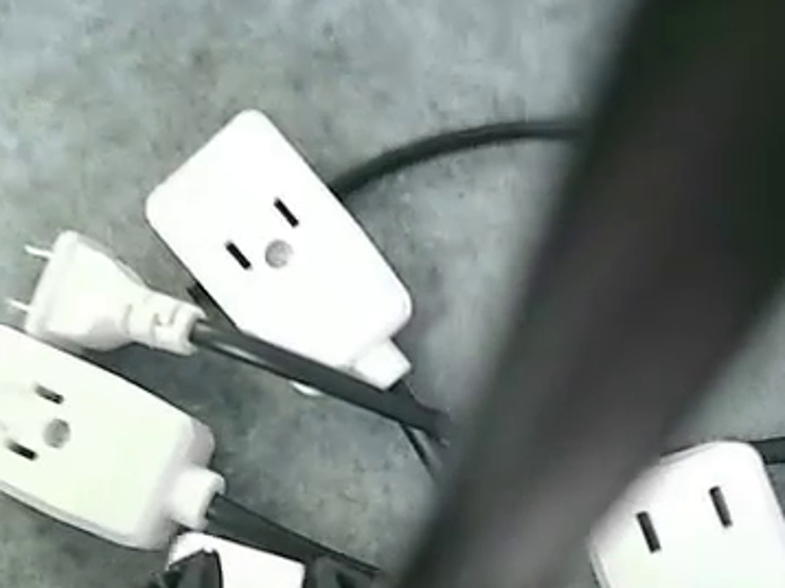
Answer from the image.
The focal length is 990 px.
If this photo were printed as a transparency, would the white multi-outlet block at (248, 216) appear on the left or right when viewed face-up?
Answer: Left.
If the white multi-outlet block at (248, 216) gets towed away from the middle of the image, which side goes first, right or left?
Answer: Left.
